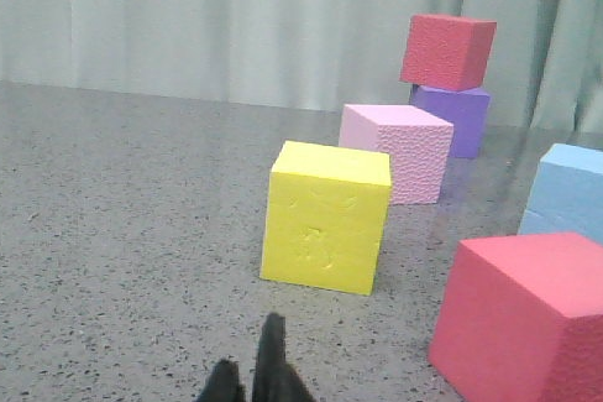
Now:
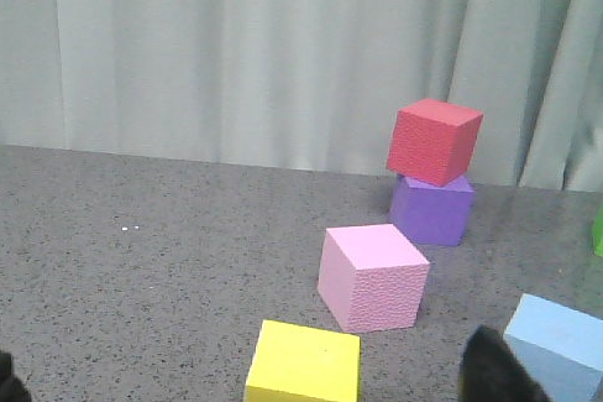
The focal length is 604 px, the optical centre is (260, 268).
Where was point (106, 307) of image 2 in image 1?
[116, 180]
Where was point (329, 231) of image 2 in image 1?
[347, 107]
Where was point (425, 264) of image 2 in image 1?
[449, 128]
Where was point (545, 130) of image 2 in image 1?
[555, 66]
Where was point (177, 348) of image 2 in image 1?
[190, 206]
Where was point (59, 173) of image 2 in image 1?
[66, 101]
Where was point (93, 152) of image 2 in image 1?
[100, 91]
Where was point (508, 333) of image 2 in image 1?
[544, 160]
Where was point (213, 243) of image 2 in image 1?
[224, 147]
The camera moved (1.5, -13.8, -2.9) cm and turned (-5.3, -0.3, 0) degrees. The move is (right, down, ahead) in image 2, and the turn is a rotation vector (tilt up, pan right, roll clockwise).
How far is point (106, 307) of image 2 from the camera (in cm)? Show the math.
Match in image 1: (116, 180)
Lens distortion: small
With the camera's turn undone = (116, 180) rotated by (5.3, 0.3, 0) degrees = (117, 122)
Shift in y = 122 − 307 = -185 px
Pixels from centre = 122 − 268 = -146 px
Depth = (focal length × move down − pixels from centre × move ahead) ÷ shift = (604 × (-13.8) − (-146) × (-2.9)) ÷ (-185) = (-8335.2 − 423.4) ÷ (-185) = -8758.6 ÷ (-185) = 47.3 cm
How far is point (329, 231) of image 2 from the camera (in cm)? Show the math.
Match in image 1: (347, 107)
Lens distortion: small
With the camera's turn undone = (347, 107) rotated by (5.3, 0.3, 0) degrees = (353, 45)
Shift in y = 45 − 231 = -186 px
Pixels from centre = 45 − 268 = -223 px
Depth = (focal length × move down − pixels from centre × move ahead) ÷ shift = (604 × (-13.8) − (-223) × (-2.9)) ÷ (-186) = (-8335.2 − 646.7) ÷ (-186) = -8981.9 ÷ (-186) = 48.3 cm
